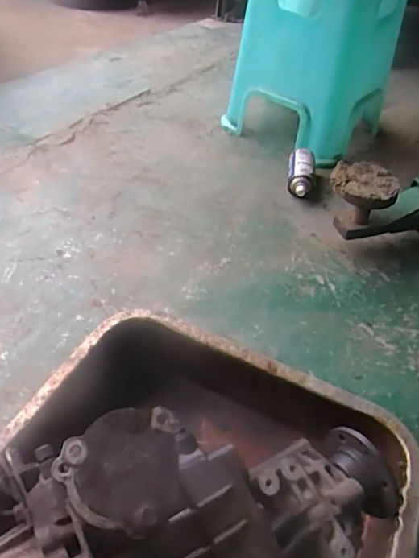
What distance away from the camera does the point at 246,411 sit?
0.660 meters

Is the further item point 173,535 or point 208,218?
point 208,218

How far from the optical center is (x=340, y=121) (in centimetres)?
125.9

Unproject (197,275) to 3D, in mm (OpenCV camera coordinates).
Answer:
(-22, -6, 857)

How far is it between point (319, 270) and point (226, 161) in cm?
45.2

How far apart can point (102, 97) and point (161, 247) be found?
700 mm

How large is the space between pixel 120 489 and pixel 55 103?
1233 mm

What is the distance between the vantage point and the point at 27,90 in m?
1.331

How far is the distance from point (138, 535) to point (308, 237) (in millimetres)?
716

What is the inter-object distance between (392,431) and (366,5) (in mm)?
890

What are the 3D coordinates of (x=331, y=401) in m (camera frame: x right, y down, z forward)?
(0.152, 0.152, 0.577)

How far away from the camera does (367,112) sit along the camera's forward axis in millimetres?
1221

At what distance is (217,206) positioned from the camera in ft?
3.361

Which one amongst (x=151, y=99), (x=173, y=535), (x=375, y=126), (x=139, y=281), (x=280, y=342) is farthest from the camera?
(x=151, y=99)

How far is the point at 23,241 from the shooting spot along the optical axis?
35.22 inches

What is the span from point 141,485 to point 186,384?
1.111ft

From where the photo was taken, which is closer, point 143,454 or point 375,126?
point 143,454

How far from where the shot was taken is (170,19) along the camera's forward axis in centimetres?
224.6

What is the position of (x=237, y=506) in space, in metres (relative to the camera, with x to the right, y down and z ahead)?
(0.024, 0.198, 0.404)

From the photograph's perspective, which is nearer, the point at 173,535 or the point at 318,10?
the point at 173,535

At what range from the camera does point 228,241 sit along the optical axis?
933 millimetres

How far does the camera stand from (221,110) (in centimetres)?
134.5

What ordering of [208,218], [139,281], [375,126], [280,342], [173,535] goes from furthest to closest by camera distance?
1. [375,126]
2. [208,218]
3. [139,281]
4. [280,342]
5. [173,535]
